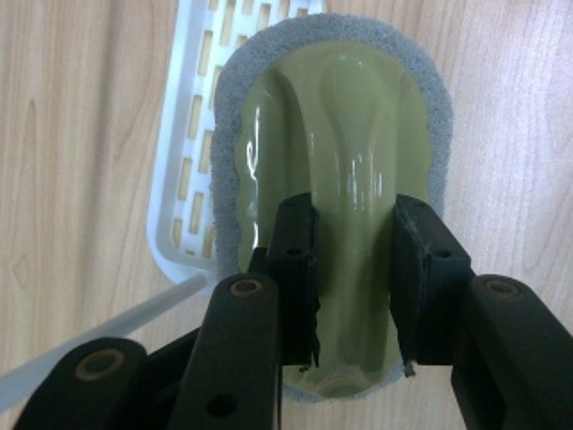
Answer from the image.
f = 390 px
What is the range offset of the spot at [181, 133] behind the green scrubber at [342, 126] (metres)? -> About 0.114 metres
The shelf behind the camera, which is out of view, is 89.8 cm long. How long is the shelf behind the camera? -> The shelf behind the camera is 89.8 cm long.
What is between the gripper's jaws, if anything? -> The handle of a sponge scrubber
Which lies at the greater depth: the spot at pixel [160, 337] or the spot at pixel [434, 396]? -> The spot at pixel [160, 337]
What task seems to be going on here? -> Picking up or moving a scrubber
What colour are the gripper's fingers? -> The gripper's fingers are black.
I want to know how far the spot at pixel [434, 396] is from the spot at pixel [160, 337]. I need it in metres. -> About 0.157 metres
